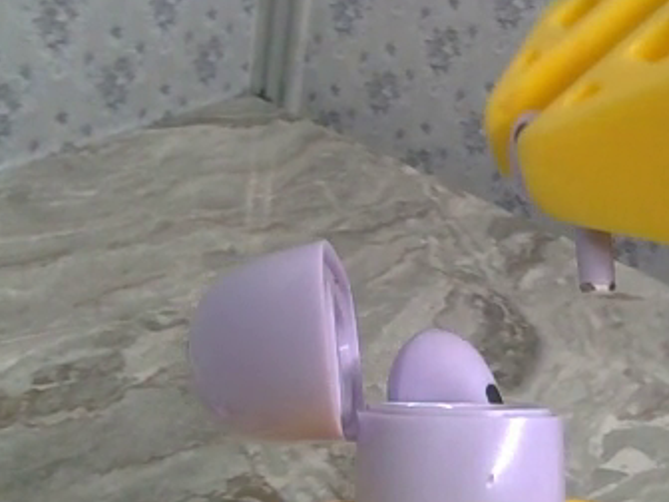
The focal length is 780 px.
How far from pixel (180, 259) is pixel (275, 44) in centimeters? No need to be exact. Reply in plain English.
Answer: 38 cm
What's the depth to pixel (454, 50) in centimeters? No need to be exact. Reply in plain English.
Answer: That's 77 cm.
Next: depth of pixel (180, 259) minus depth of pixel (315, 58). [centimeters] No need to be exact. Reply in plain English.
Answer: Just about -30 cm.
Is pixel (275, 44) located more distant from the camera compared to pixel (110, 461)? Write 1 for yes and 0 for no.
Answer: 1
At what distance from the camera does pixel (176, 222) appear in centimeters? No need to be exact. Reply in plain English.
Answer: The depth is 61 cm.
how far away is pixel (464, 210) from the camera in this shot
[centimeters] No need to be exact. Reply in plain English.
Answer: Looks like 70 cm.
